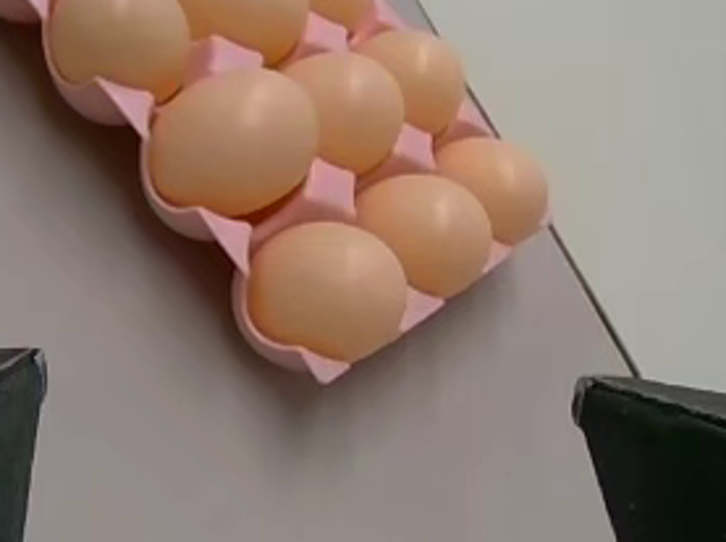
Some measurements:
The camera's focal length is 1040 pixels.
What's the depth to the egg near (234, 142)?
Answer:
27 cm
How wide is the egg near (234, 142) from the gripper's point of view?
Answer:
4 cm
